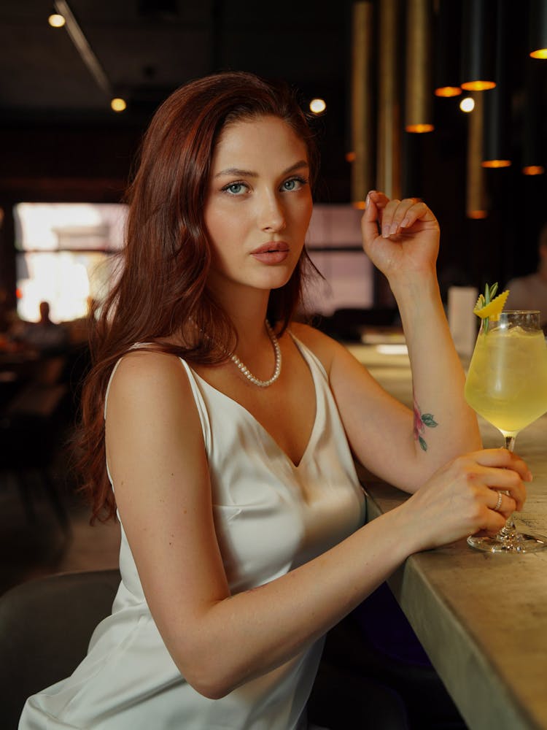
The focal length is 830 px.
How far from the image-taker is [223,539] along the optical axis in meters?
1.18

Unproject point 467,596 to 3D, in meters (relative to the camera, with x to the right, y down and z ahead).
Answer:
(0.19, 0.22, 0.80)

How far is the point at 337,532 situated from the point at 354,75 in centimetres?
299

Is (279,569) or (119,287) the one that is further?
(119,287)

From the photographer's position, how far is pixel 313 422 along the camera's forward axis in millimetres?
1454

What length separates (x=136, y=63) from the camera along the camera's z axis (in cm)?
856

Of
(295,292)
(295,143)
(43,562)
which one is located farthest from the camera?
(43,562)

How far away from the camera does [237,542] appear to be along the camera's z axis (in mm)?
1184

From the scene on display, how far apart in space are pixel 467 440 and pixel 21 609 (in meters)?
0.75

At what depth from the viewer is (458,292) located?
369 centimetres

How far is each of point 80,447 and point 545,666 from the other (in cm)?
105

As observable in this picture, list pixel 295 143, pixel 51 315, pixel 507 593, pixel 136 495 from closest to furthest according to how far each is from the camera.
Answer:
pixel 507 593 → pixel 136 495 → pixel 295 143 → pixel 51 315

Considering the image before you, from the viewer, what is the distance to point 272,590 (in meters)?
1.00

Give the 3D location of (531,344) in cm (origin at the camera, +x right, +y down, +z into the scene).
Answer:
(32, -3, 103)

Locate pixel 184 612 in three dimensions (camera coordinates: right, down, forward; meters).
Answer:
(-0.11, 0.31, 1.02)

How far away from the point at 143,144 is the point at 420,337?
585mm

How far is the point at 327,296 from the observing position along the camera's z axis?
7.27 feet

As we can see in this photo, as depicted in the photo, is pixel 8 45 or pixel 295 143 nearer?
pixel 295 143

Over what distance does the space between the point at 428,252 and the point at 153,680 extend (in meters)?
0.81

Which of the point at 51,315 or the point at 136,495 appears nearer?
the point at 136,495

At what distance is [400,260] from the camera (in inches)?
55.4

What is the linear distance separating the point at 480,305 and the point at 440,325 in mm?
317

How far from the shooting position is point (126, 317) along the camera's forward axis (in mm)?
1380
